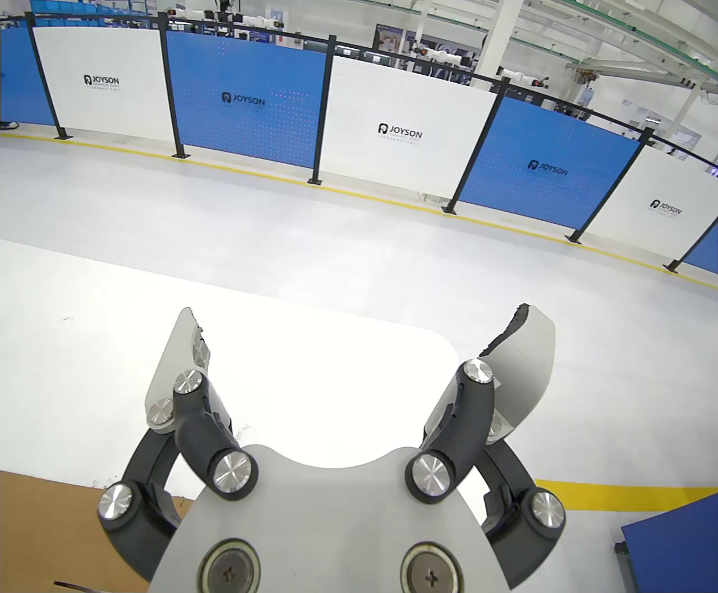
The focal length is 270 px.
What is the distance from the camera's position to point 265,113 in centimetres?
250.7

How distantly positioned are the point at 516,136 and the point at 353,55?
1.599 meters

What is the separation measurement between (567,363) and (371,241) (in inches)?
58.25

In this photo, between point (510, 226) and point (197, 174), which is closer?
point (197, 174)

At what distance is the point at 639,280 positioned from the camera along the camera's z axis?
94.89 inches

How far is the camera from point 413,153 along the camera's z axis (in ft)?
8.411

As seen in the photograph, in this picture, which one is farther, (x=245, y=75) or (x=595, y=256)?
(x=595, y=256)

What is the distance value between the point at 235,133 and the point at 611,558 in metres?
3.816

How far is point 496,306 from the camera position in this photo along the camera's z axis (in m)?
1.772

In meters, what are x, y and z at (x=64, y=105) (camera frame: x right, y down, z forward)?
(-2.859, -1.906, 2.515)

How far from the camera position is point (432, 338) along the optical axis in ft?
1.540

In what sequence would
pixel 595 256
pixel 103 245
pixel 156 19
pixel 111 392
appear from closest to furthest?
pixel 111 392, pixel 103 245, pixel 156 19, pixel 595 256

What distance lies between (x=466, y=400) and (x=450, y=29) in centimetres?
563.7

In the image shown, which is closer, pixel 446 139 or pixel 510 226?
pixel 446 139

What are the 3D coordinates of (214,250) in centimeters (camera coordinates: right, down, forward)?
(-83.4, -25.2, 171.4)

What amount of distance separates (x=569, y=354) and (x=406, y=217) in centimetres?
160.1

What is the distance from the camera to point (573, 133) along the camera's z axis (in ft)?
7.435

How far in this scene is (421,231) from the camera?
2323 millimetres

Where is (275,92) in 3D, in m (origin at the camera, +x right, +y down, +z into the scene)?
(-0.630, -1.778, 2.370)

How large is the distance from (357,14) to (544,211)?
405.7cm

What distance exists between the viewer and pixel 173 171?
2.341 meters

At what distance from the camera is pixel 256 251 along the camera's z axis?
1.772 meters

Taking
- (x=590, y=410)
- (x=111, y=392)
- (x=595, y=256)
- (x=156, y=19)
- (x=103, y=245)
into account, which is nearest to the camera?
(x=111, y=392)
